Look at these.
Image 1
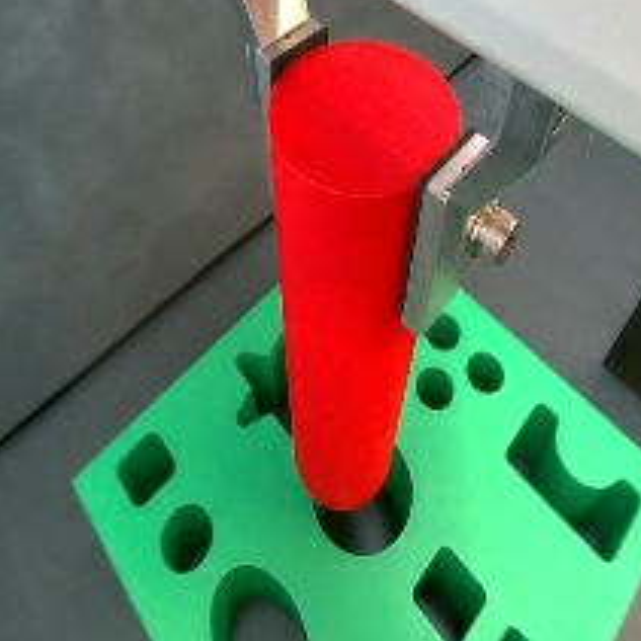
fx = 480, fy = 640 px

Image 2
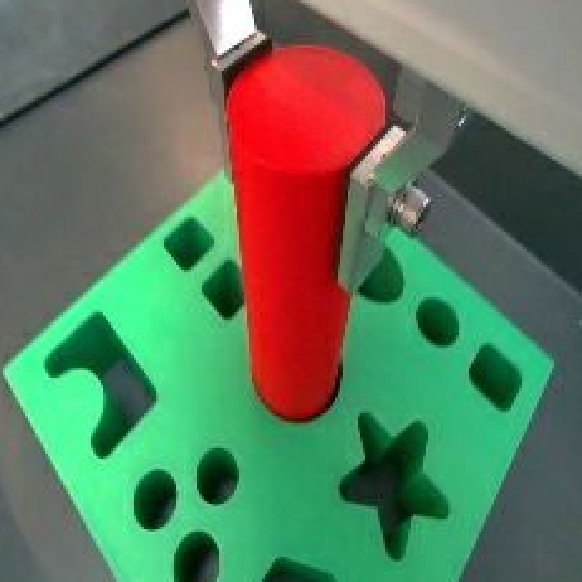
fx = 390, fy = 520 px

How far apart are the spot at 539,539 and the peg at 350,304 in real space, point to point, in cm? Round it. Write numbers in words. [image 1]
Seventeen centimetres

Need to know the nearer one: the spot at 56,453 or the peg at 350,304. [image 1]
The peg at 350,304

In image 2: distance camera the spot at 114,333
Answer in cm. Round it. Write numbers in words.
Twenty-three centimetres

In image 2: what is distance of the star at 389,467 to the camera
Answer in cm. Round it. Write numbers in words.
Twenty-six centimetres

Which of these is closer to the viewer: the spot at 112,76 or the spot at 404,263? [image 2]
The spot at 404,263

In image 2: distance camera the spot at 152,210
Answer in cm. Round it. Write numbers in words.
Thirty-four centimetres

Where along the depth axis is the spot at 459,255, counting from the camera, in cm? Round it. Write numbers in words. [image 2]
Thirty-three centimetres

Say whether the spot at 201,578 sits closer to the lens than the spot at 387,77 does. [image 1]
No

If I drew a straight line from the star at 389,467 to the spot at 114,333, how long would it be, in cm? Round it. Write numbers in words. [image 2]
Eighteen centimetres

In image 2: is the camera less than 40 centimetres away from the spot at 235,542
Yes

